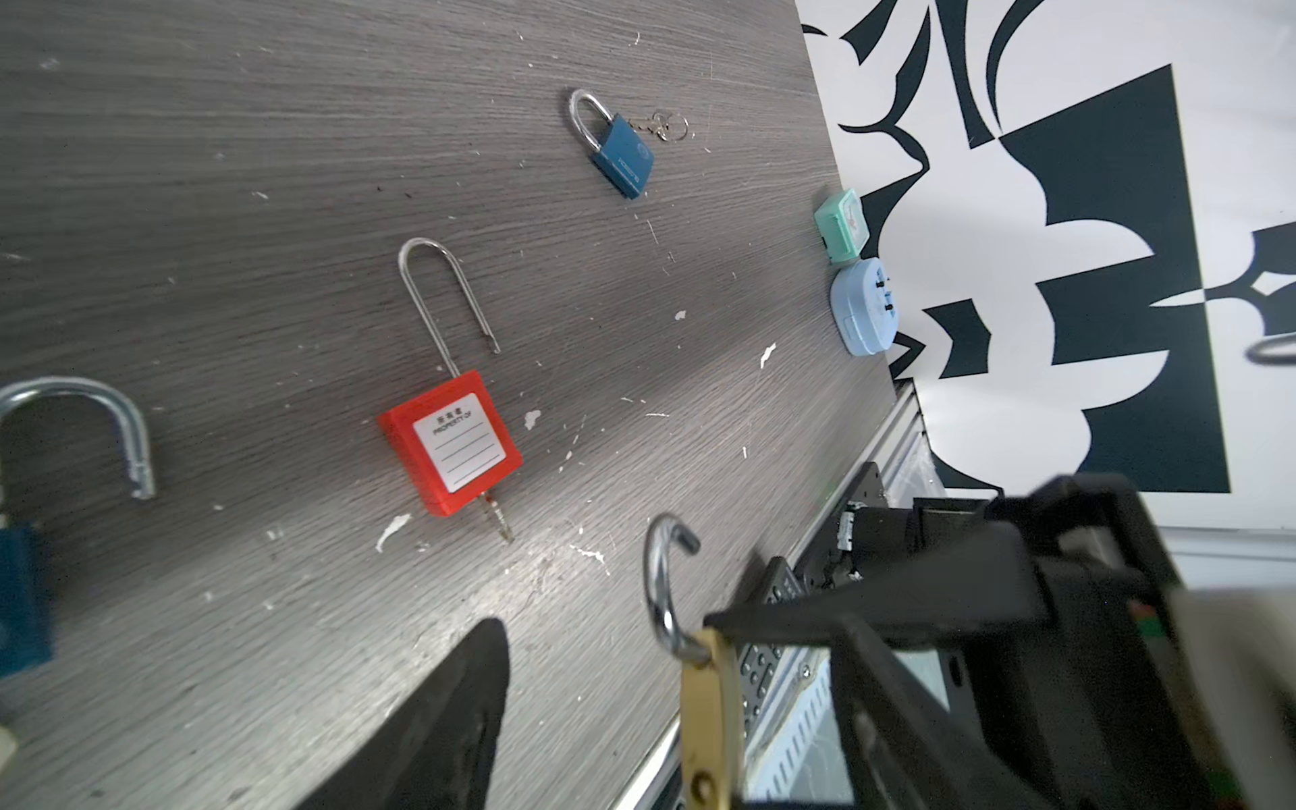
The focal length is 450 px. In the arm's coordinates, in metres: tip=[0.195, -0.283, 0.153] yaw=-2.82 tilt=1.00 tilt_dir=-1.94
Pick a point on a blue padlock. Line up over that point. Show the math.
Blue padlock: pixel (623, 156)
Spot straight below the gripper: (427, 579)
Gap right in the picture ~ 0.083 m
Gap up in the picture ~ 0.227 m
Picture right, in the arm's axes = (cos(yaw), sin(yaw)) = (cos(-2.82), sin(-2.82)) = (-0.949, -0.316)
Picture up, in the arm's axes = (-sin(yaw), cos(yaw)) = (0.316, -0.949)
Move = gap right * picture right + gap up * picture up = 0.083 * (-0.949, -0.316) + 0.227 * (0.316, -0.949) = (-0.007, -0.242) m
Goal = tip + move = (0.195, -0.283) + (-0.007, -0.242) = (0.188, -0.525) m
Distance to move = sqrt((-0.007)**2 + (-0.242)**2) = 0.242 m
Lined up to begin with (within 0.02 m)? 0.242 >= 0.02, so no
